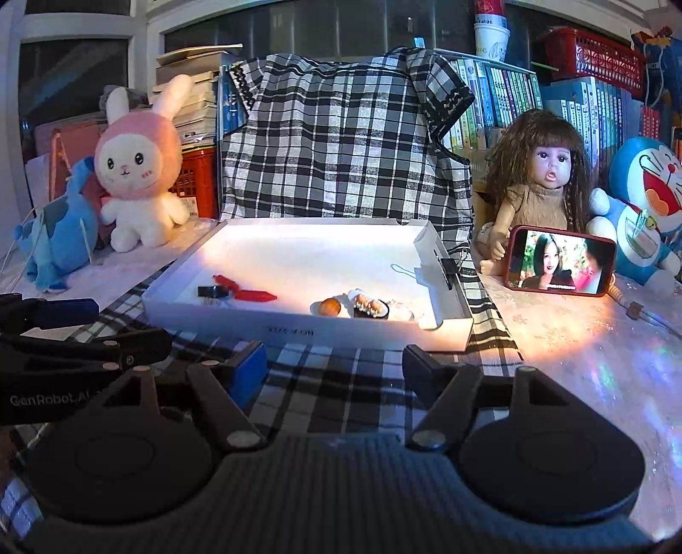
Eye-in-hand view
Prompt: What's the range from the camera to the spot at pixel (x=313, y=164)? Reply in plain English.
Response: In camera coordinates, the spot at pixel (x=313, y=164) has a depth of 451 millimeters.

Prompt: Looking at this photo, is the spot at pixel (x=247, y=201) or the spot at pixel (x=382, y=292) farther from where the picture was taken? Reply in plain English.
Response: Measured from the camera, the farther of the spot at pixel (x=247, y=201) and the spot at pixel (x=382, y=292) is the spot at pixel (x=247, y=201).

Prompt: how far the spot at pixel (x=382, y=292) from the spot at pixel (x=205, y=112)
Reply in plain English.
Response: Straight-line distance, the spot at pixel (x=382, y=292) to the spot at pixel (x=205, y=112): 423 millimeters.

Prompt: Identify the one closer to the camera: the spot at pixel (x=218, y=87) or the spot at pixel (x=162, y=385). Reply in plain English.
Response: Comparing how far the spot at pixel (x=218, y=87) and the spot at pixel (x=162, y=385) are from the camera, the nearer is the spot at pixel (x=162, y=385).

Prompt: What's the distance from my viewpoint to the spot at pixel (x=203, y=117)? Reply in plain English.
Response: The spot at pixel (x=203, y=117) sits 470 millimeters from the camera.

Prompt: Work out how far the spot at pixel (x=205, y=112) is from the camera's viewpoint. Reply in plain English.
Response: The spot at pixel (x=205, y=112) sits 467 millimeters from the camera.

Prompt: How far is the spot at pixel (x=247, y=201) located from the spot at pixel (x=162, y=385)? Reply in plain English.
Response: As the crow flies, the spot at pixel (x=247, y=201) to the spot at pixel (x=162, y=385) is 433 millimeters.

